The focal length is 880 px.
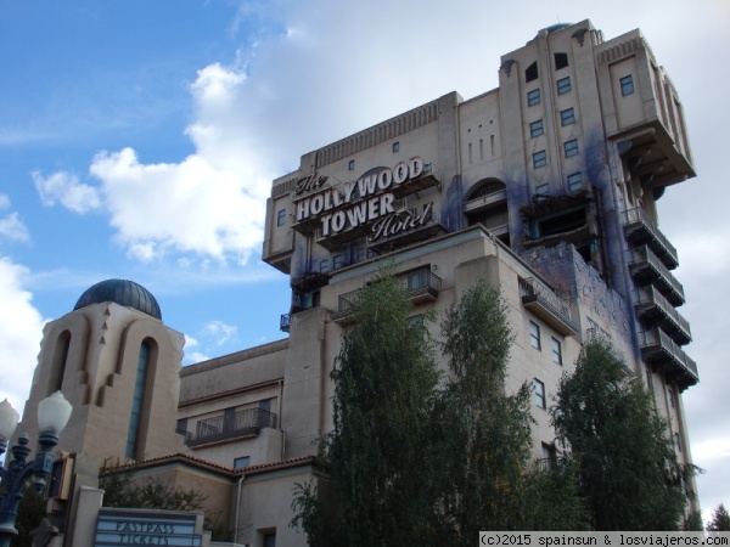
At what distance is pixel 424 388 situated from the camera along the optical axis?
1036 inches

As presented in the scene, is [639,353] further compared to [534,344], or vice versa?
[639,353]

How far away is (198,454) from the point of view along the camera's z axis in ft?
144

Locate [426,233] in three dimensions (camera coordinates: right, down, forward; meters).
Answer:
(4.10, -2.64, 58.75)

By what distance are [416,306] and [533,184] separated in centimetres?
1939

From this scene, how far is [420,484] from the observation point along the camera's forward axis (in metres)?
24.1

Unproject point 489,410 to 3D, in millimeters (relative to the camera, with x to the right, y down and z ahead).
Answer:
(3543, 3888, 25000)

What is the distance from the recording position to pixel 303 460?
97.8 ft

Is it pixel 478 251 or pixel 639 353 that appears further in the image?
pixel 639 353

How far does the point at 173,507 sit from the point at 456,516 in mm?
9201

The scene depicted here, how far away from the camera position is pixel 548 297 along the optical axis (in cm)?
4116

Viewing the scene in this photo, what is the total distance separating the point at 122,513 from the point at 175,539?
142 cm

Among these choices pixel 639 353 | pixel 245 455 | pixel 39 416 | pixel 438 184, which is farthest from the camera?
pixel 438 184

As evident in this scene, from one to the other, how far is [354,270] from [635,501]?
66.6 feet

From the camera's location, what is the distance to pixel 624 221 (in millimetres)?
52688

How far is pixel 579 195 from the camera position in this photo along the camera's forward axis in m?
53.1

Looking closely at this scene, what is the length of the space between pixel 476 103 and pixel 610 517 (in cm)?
3894

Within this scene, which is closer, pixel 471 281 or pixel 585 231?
pixel 471 281

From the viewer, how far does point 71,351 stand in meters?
37.5

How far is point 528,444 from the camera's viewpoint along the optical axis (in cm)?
2541

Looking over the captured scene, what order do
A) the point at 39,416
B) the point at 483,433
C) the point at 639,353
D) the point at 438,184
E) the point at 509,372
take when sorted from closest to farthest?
the point at 39,416 → the point at 483,433 → the point at 509,372 → the point at 639,353 → the point at 438,184

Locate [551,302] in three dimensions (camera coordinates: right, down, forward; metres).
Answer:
(8.77, 1.34, 41.34)

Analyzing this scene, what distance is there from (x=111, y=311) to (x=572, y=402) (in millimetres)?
19666
